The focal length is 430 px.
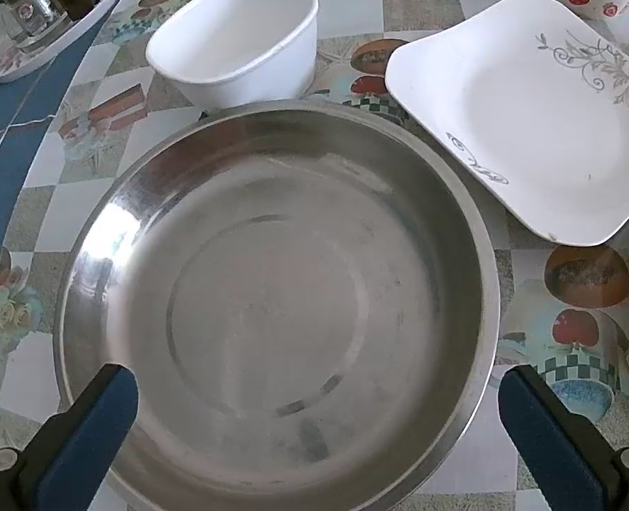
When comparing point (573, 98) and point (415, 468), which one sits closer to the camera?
point (415, 468)

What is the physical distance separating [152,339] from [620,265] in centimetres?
26.6

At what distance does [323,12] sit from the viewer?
321 millimetres

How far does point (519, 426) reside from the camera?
0.091 metres

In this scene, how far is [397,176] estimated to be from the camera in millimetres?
221

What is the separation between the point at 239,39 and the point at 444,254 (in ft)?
0.754

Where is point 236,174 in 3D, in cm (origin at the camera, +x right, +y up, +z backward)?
(-4.9, 5.1, -26.3)

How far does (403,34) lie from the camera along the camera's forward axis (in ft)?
0.952

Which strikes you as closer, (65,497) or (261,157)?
(65,497)

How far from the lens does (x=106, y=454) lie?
83 mm

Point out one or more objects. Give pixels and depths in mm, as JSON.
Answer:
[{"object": "empty steel basin", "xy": [276, 297], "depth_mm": 226}]

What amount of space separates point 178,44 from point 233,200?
0.126 metres

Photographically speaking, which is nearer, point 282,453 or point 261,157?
point 282,453

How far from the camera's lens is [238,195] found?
25.9 centimetres

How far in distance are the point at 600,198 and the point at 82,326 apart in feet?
0.981

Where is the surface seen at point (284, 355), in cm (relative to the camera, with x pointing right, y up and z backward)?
(-1.5, -5.1, -21.3)

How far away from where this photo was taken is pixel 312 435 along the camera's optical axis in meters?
0.192

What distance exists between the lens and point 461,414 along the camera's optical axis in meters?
0.154
